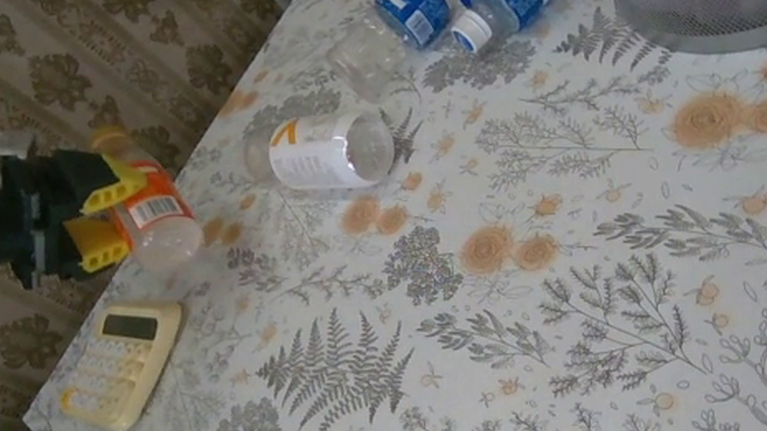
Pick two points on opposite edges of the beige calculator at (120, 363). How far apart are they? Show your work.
Physical size ≈ 12.4 cm
Edges: (92, 422), (151, 302)
Apparent size = √((151 - 92)² + (422 - 302)²) = 134 px
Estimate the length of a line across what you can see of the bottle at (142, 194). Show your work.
Physical size ≈ 5.7 cm
Edges: (111, 213), (171, 179)
Apparent size = √((171 - 111)² + (213 - 179)²) = 69 px
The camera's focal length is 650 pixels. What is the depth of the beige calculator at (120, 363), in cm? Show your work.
Depth = focal length · physical size / apparent size = 650 · 12.4 / 134 = 60.1 cm
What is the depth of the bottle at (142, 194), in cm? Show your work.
Depth = focal length · physical size / apparent size = 650 · 5.7 / 69 = 53.7 cm
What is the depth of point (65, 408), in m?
0.64
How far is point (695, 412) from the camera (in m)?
0.34
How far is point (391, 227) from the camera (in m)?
0.54
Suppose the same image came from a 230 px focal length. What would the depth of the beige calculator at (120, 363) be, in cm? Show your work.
Depth = focal length · physical size / apparent size = 230 · 12.4 / 134 = 21.3 cm
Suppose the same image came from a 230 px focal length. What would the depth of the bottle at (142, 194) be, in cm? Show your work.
Depth = focal length · physical size / apparent size = 230 · 5.7 / 69 = 19.0 cm
